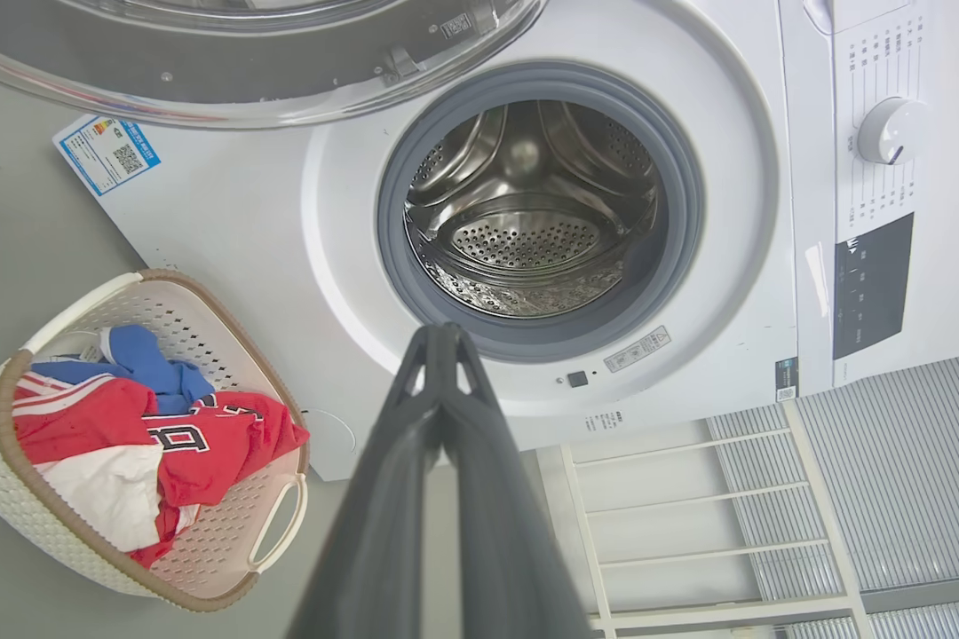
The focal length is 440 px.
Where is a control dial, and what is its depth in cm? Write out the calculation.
Position in the image: (894, 131)
Edge pixels: (886, 164), (894, 96)
Size in the image = √((894 - 886)² + (164 - 96)²) = 68 px
Real size ≈ 6.0 cm
Distance from the camera = focal length × real size / size in the image = 440 × 6.0 / 68 = 38.8 cm
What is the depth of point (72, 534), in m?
0.322
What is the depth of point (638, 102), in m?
0.396
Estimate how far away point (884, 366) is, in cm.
52.7
